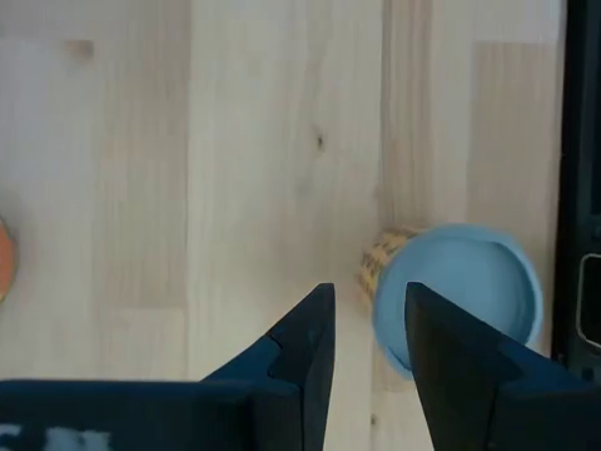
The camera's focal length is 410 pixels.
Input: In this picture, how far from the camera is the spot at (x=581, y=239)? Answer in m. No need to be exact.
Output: 0.19
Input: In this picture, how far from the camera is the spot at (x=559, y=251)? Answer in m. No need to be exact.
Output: 0.20
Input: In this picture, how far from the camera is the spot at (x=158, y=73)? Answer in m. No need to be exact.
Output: 0.20
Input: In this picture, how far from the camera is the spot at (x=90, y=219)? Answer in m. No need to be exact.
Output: 0.21
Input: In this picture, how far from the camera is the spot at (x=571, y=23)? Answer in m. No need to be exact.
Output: 0.20
